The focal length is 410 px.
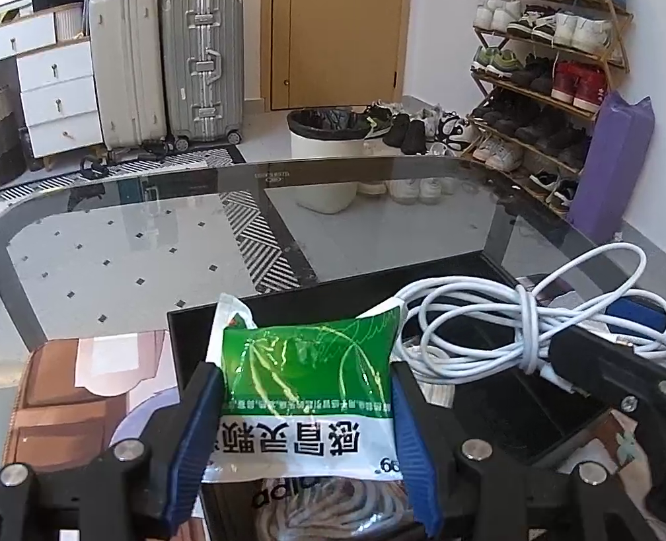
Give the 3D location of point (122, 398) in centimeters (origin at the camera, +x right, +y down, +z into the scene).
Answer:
(-12.2, 7.6, 20.7)

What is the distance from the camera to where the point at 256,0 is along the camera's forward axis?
181.8 centimetres

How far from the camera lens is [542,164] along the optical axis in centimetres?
155.4

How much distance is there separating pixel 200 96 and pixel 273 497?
1.751m

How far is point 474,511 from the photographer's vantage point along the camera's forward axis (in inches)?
2.54

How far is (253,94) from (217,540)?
2372mm

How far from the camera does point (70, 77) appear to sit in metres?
1.296

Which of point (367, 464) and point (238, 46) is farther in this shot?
point (238, 46)

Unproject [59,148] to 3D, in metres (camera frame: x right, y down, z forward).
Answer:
(-1.205, -0.543, 1.450)

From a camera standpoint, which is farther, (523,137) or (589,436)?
(523,137)

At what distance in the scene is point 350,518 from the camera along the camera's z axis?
0.117 meters

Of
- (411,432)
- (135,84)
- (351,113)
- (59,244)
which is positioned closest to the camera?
(411,432)

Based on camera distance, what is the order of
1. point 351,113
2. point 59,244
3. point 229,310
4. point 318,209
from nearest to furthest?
point 229,310 < point 59,244 < point 318,209 < point 351,113

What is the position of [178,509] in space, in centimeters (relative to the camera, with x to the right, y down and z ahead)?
(-3.0, 4.8, 6.6)

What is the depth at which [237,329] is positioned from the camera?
123mm

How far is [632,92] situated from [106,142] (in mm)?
2182

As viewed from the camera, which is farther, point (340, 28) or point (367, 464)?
point (340, 28)

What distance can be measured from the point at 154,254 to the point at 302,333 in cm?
26.1

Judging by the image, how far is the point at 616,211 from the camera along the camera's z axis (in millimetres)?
1243

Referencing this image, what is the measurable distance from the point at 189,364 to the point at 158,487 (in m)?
0.096

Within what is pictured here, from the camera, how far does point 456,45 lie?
194.1 centimetres

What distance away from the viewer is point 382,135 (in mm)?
1916

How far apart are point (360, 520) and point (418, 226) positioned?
34.3 cm
